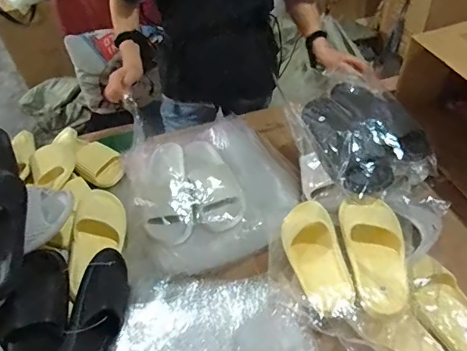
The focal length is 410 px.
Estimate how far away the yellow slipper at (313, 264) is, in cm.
78.6
